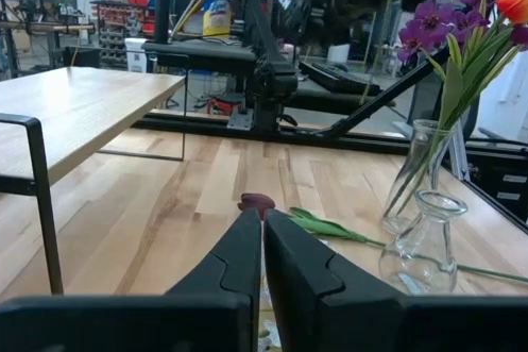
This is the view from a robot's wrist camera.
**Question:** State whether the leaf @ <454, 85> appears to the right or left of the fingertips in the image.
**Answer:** Right.

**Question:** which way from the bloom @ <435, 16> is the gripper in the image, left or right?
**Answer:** Left.

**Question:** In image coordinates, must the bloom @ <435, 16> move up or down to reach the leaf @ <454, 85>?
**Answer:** Down.

